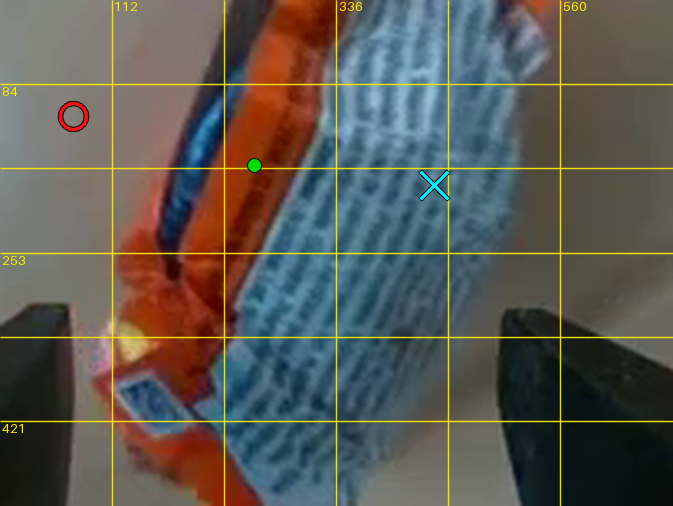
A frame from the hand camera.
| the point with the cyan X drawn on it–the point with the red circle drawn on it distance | 4.2 cm |
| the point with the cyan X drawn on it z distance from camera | 9.8 cm |
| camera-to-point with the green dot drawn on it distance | 9.3 cm |
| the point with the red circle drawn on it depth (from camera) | 11.4 cm |
